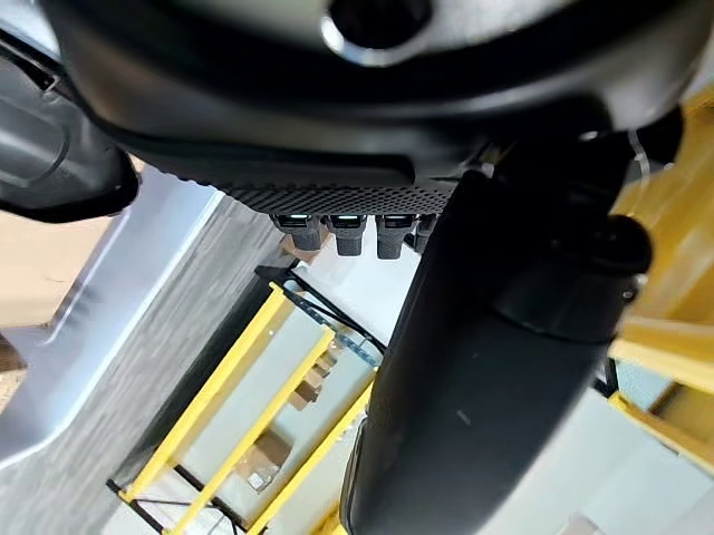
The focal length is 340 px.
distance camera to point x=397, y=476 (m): 0.070
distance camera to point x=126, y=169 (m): 0.368
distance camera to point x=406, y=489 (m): 0.070
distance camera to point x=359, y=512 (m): 0.082
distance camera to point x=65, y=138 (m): 0.295
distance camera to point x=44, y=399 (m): 0.475
